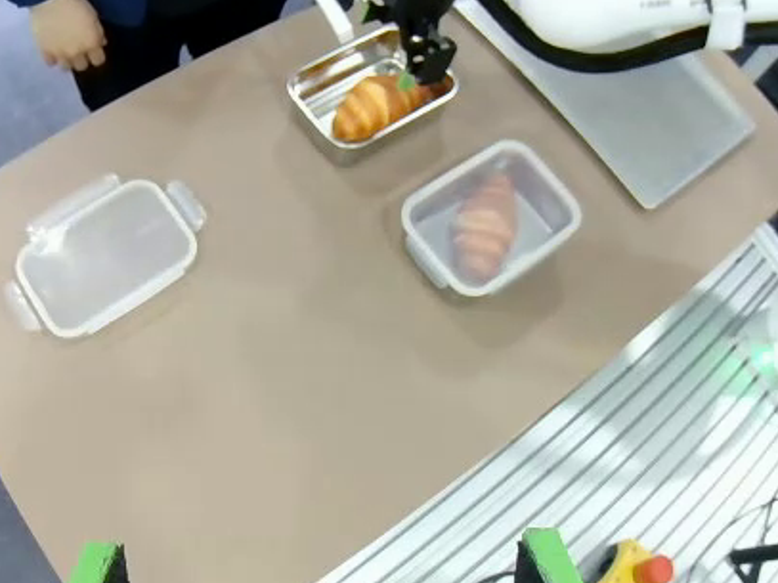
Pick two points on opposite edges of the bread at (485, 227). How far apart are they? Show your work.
Actual size ≈ 7.2 cm
Edge pixels: (453, 227), (517, 227)
Apparent size = 517 - 453 = 64 px
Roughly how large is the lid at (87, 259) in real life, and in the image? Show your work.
Actual size ≈ 23.0 cm
Edge pixels: (16, 304), (192, 196)
Apparent size = √((192 - 16)² + (304 - 196)²) = 206 px
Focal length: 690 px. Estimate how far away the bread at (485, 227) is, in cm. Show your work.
Depth = focal length × actual size / apparent size = 690 × 7.2 / 64 = 77.6 cm
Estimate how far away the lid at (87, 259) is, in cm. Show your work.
Depth = focal length × actual size / apparent size = 690 × 23.0 / 206 = 77.0 cm
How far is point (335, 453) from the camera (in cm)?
69.5
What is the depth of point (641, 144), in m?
0.842
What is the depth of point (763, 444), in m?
0.889
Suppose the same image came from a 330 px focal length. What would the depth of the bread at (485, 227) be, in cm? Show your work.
Depth = focal length × actual size / apparent size = 330 × 7.2 / 64 = 37.1 cm
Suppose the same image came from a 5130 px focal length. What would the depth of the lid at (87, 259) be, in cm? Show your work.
Depth = focal length × actual size / apparent size = 5130 × 23.0 / 206 = 572.8 cm
